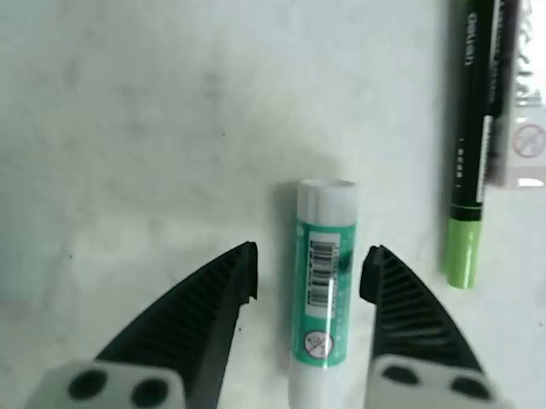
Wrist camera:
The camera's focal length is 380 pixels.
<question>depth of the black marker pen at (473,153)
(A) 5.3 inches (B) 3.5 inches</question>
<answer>A</answer>
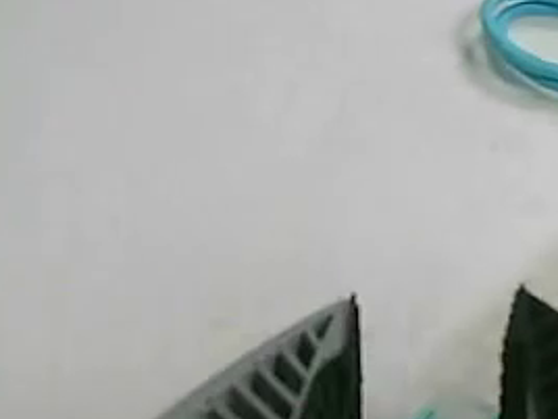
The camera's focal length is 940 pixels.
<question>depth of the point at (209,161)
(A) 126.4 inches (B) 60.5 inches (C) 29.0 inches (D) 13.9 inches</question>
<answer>D</answer>
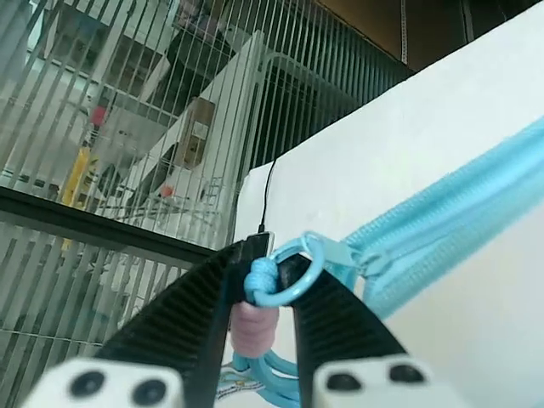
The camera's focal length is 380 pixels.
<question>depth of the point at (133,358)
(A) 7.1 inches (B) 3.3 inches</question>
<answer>B</answer>
